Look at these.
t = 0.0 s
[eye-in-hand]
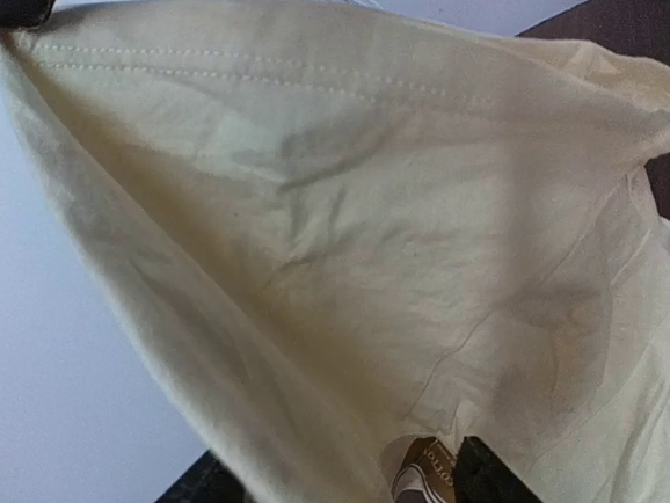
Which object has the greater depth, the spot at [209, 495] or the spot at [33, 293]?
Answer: The spot at [33, 293].
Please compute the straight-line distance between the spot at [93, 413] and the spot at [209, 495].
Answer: 21 in.
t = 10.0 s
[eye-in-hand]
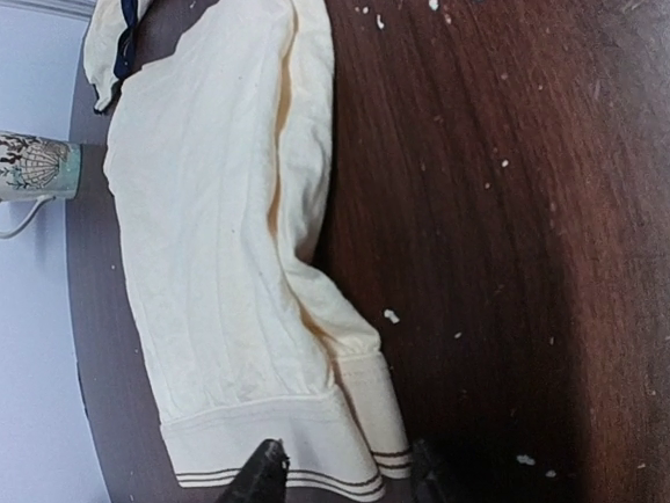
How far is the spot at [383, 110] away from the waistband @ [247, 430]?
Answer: 5 in.
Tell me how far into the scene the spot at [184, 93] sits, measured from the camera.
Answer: 7 in.
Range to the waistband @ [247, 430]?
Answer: 5 in.
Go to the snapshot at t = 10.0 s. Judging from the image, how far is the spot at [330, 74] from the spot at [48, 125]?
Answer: 25 in.
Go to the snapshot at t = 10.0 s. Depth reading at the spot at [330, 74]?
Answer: 4 in.
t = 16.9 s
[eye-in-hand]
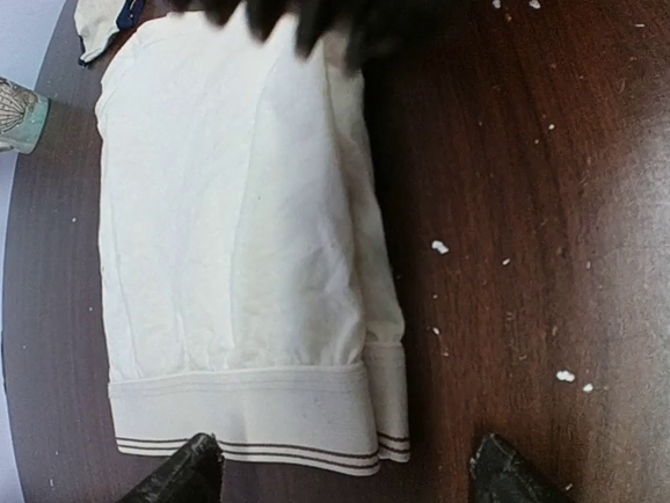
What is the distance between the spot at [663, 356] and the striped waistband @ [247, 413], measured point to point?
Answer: 5 in.
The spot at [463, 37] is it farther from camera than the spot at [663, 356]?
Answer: Yes.
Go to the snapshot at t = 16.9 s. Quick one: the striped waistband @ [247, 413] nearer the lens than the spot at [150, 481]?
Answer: No.
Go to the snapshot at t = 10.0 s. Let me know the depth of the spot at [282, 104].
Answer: 5 in.
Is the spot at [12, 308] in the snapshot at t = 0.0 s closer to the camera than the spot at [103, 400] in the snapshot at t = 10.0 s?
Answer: No.
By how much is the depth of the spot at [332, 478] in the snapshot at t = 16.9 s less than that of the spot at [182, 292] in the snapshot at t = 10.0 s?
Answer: 2 in.
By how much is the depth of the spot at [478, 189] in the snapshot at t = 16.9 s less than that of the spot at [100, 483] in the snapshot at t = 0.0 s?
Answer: 14 in.
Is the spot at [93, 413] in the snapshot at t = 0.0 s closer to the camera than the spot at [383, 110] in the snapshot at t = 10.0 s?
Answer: No.
